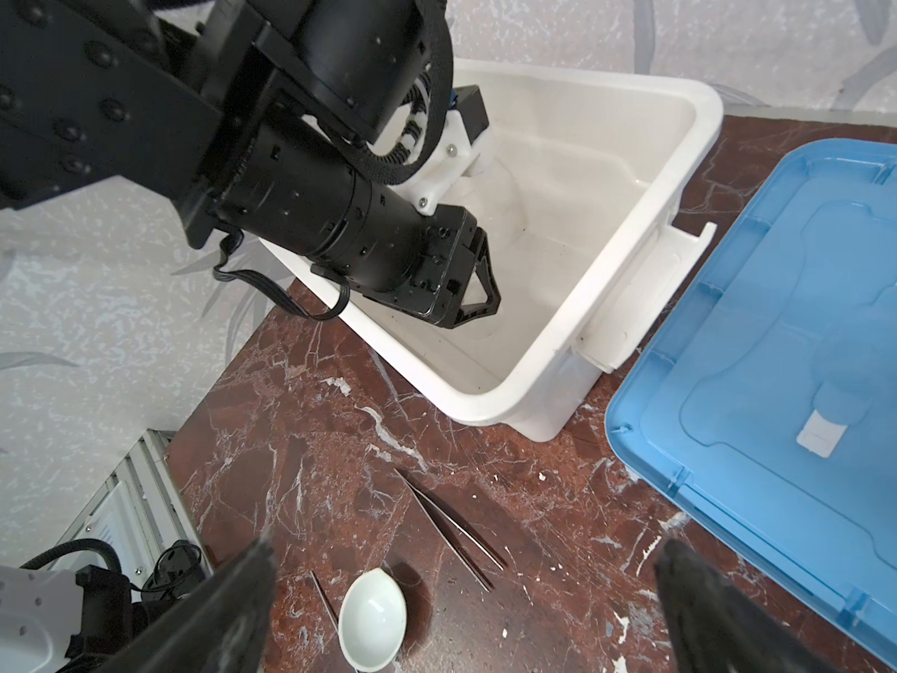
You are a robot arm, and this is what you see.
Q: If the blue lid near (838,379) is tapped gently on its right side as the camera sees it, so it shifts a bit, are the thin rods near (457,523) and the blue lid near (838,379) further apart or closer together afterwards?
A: Closer together
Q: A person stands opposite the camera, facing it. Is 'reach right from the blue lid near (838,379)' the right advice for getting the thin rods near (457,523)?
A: Yes
